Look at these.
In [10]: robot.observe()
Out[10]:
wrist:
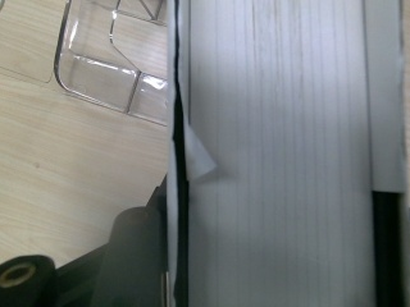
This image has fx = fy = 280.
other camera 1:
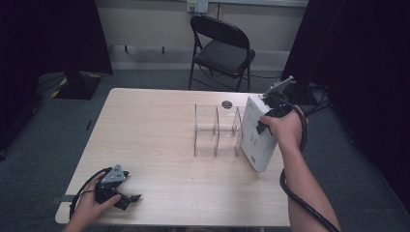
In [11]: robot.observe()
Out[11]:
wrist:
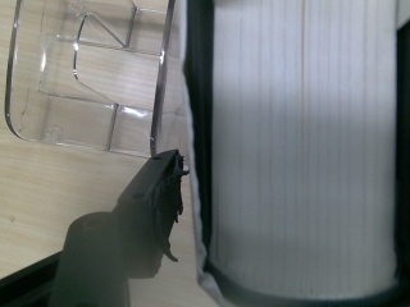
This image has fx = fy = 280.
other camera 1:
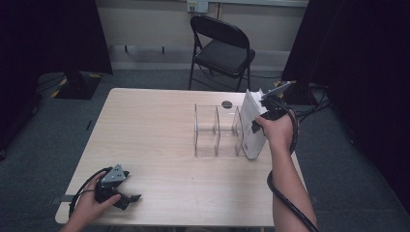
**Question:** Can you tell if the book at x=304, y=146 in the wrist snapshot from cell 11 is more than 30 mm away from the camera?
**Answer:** yes

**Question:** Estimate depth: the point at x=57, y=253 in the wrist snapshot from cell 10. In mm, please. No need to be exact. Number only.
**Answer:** 317

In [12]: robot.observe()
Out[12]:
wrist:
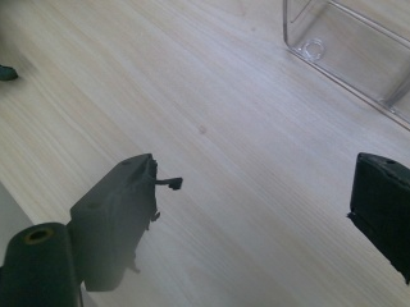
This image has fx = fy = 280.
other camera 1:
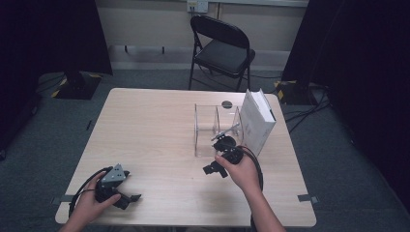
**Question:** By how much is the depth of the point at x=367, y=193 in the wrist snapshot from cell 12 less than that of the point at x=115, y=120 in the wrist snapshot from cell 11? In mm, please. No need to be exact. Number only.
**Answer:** 194

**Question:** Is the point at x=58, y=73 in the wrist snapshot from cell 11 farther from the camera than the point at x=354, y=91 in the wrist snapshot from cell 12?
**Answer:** yes

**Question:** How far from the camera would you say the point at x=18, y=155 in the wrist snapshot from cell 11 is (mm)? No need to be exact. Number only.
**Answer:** 292

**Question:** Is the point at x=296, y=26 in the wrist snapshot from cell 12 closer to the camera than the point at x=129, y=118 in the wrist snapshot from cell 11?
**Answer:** yes

